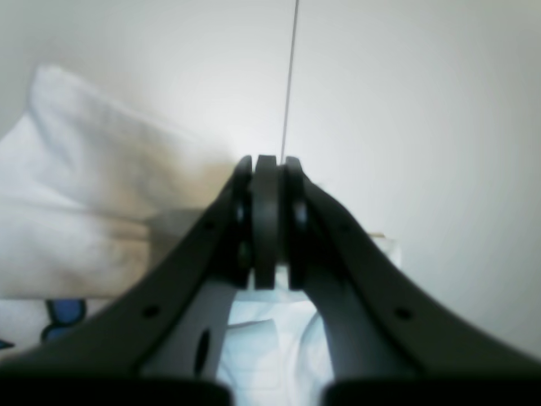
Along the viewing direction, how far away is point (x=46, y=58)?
Around 170 mm

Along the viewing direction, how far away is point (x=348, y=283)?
Around 67 mm

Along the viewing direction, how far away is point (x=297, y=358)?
Around 212 mm

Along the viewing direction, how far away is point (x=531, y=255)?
Around 251 mm

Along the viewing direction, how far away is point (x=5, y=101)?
Around 167 mm

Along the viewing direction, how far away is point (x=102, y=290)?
Around 184 mm

